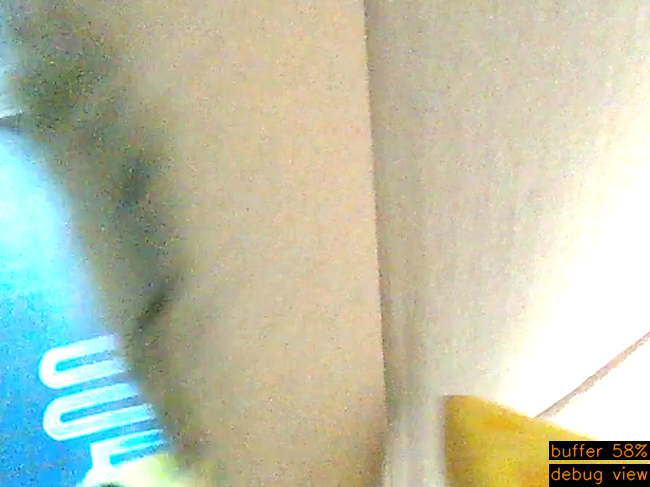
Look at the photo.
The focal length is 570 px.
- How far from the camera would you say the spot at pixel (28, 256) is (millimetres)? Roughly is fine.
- 670 millimeters
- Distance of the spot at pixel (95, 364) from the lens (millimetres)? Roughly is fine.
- 629 millimeters
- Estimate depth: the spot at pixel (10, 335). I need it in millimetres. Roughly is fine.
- 646 millimeters
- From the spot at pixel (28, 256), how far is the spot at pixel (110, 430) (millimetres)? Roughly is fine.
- 221 millimeters
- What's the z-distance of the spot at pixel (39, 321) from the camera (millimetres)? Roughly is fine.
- 647 millimeters
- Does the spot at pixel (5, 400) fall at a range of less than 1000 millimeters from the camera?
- yes
